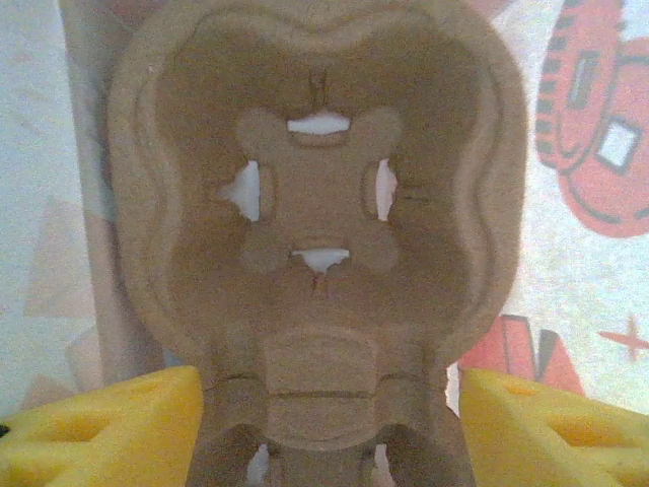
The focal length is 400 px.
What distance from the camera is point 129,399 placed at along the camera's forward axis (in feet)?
0.240

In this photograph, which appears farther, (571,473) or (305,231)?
(305,231)

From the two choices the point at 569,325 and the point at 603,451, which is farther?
the point at 569,325

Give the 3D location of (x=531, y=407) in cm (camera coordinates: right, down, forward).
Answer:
(3.7, 2.9, 7.0)

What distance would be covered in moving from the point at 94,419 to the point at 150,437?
0.036 ft

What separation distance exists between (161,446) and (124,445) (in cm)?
1.4

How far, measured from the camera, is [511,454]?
6.8 cm

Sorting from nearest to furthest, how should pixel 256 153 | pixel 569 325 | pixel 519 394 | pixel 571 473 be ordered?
pixel 571 473 < pixel 519 394 < pixel 256 153 < pixel 569 325

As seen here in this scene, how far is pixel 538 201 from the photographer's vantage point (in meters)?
0.141

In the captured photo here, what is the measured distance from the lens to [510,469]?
6.9 cm

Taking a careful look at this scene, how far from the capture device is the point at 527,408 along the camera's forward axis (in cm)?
6.9

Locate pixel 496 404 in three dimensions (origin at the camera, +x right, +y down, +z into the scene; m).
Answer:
(0.033, 0.031, 0.074)

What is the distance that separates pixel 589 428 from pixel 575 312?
9.1cm

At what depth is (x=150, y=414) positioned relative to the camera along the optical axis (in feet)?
0.228

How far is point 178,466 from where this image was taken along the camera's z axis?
0.268ft

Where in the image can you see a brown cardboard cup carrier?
[314, 202]

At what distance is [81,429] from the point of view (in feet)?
0.231

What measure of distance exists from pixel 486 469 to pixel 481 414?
0.034 ft
